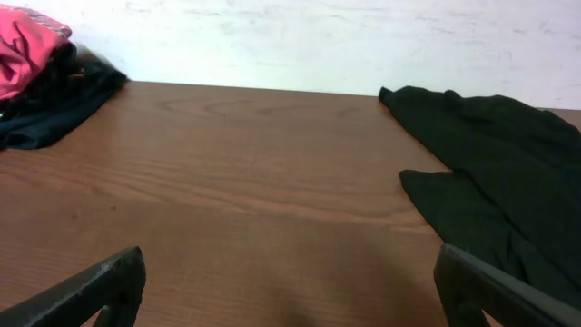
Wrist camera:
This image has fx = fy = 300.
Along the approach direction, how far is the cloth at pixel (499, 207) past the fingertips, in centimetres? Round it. 20
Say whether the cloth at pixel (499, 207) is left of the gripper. No
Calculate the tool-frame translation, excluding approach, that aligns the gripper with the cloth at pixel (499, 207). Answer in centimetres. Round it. 23 right and 10 down
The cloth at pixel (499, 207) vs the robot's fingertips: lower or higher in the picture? Higher
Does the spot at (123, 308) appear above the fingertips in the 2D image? No
